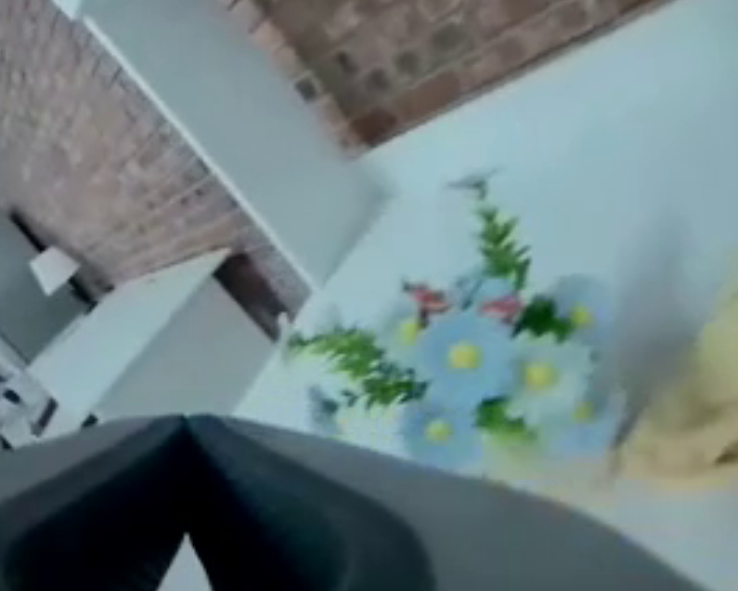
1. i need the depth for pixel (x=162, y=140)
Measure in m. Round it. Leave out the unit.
0.95
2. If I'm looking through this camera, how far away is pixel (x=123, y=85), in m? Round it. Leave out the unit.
0.84
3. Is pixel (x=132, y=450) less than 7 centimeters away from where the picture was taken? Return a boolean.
False
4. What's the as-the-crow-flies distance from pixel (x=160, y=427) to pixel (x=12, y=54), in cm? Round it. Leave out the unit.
150
